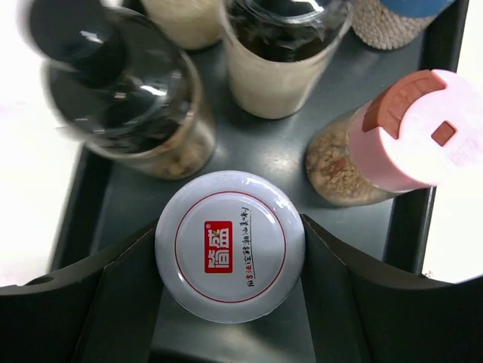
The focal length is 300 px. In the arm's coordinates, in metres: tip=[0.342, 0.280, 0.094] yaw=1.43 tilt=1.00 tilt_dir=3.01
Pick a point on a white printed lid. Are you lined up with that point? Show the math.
White printed lid: pixel (230, 245)
Spot straight below the gripper: (232, 222)
Offset right in the picture ≈ 0.001 m
Offset up in the picture ≈ -0.009 m
Picture right, in the arm's axes = (cos(yaw), sin(yaw)) = (cos(1.43), sin(1.43)) = (0.140, 0.990)
Picture up, in the arm's axes = (-sin(yaw), cos(yaw)) = (-0.990, 0.140)
Move = offset right * picture right + offset up * picture up = 0.001 * (0.140, 0.990) + (-0.009) * (-0.990, 0.140) = (0.009, 0.000) m
Target = tip + move = (0.342, 0.280) + (0.009, 0.000) = (0.351, 0.280) m
Distance to move = sqrt(0.009^2 + 0.000^2) = 0.009 m
Lined up (within 0.02 m)? 0.009 < 0.02, so yes
